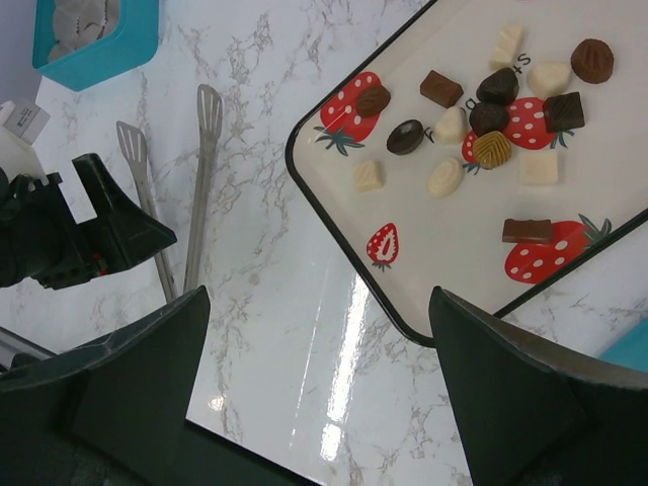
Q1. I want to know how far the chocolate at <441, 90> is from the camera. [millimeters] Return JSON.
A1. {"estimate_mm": 354}

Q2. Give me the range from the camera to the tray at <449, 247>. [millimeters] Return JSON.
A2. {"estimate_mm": 344}

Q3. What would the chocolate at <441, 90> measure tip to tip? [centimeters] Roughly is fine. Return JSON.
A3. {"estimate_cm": 4}

